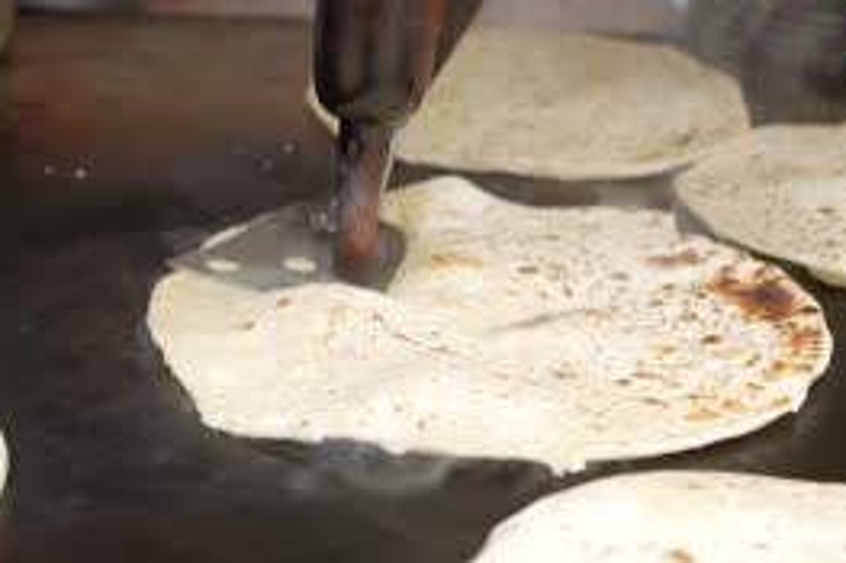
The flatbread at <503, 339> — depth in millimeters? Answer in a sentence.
The depth of the flatbread at <503, 339> is 806 mm.
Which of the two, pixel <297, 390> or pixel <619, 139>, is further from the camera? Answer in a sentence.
Between pixel <297, 390> and pixel <619, 139>, the more distant from the lens is pixel <619, 139>.
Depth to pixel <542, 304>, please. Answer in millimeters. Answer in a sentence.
In camera coordinates, pixel <542, 304> has a depth of 831 mm.
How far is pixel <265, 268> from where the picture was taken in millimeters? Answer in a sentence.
Pixel <265, 268> appears at a camera distance of 848 mm.
